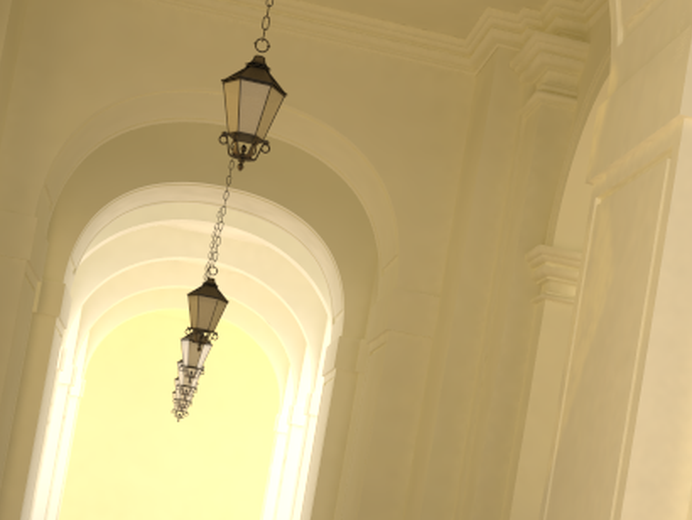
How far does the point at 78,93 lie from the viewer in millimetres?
14961

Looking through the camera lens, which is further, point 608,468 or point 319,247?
point 319,247

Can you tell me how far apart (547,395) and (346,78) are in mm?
4231

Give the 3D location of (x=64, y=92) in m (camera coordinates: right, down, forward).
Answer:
(-2.72, -1.60, 14.94)

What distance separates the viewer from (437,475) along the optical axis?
1379cm

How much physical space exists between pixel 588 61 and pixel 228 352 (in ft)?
94.2

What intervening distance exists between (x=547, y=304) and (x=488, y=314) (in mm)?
1025

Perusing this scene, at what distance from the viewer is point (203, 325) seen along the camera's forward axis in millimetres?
17529

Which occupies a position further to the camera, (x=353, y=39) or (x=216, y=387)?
(x=216, y=387)

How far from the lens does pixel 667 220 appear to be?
6.58 metres

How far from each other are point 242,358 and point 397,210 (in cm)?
2667

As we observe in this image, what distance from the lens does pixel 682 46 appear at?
679cm

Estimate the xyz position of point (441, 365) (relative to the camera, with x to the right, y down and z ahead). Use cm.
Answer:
(92, 102, 1420)

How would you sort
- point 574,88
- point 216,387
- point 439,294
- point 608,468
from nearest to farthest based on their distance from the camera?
1. point 608,468
2. point 574,88
3. point 439,294
4. point 216,387

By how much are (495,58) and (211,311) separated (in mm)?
4922

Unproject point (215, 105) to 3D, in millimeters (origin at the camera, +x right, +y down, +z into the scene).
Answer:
(-1338, -1564, 15764)

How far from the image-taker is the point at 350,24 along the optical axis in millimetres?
15262

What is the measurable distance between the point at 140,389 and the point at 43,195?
26.4 m

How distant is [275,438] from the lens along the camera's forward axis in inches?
1409

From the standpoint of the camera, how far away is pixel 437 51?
15.4m

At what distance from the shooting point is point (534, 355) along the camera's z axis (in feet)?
42.8

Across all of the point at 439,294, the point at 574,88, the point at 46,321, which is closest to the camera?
the point at 574,88

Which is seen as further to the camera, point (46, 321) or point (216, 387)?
point (216, 387)
